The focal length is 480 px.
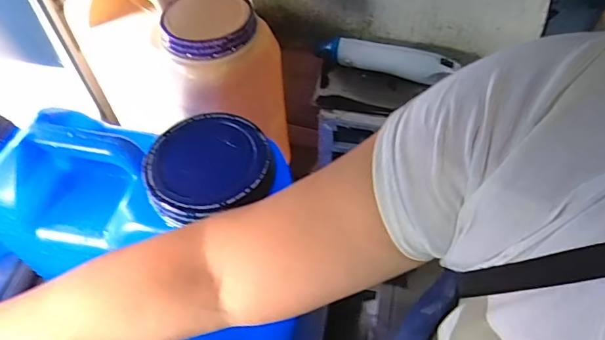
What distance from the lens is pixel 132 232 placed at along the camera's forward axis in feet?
1.532

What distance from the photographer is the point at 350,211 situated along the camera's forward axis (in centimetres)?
29.6

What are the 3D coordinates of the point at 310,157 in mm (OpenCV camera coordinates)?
(18, -26, 1045)

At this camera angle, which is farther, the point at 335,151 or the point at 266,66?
the point at 335,151

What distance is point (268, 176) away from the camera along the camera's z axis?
17.42 inches

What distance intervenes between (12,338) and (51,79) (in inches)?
42.48

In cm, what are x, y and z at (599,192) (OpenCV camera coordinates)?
(13.3, 1.0, 21.6)

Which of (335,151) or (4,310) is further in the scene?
(335,151)

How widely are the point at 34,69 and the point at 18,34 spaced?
20.3cm

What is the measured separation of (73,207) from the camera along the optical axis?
1.704 feet

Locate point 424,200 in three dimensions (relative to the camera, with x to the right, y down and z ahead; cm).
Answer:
(6.6, 1.7, 26.2)

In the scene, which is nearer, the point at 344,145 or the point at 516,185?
the point at 516,185

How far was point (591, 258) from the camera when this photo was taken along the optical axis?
0.214 metres

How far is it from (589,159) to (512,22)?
0.562 metres

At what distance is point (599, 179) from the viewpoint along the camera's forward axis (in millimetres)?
216

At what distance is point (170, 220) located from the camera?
0.441m

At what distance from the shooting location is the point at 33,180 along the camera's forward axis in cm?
49.5

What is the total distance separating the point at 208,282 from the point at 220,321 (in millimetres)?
30

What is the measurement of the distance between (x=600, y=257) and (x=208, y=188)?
0.309m

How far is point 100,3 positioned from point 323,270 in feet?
1.940

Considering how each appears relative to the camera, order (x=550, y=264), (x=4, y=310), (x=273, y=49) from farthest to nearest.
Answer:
(x=273, y=49)
(x=4, y=310)
(x=550, y=264)

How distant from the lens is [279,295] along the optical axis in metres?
0.314

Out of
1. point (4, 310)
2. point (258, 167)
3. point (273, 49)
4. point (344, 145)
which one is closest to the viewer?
point (4, 310)
